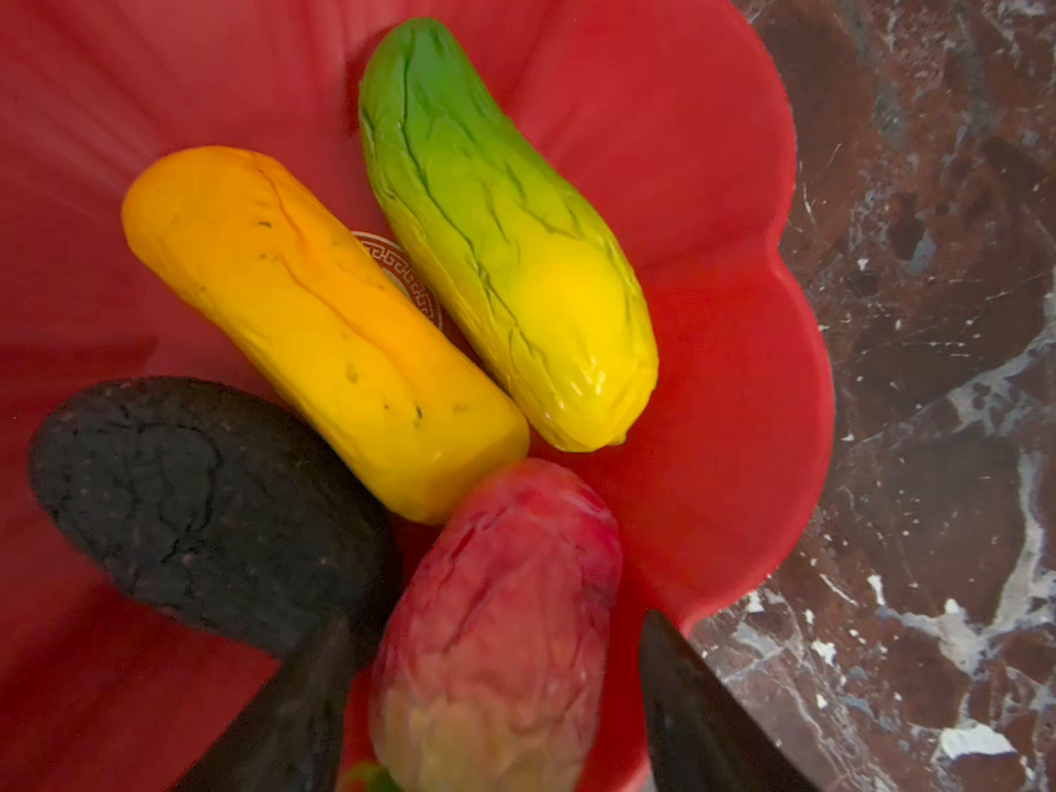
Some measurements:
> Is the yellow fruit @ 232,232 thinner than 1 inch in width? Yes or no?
no
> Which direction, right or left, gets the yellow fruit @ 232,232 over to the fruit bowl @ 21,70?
left
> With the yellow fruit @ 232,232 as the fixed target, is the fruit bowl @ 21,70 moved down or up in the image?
down
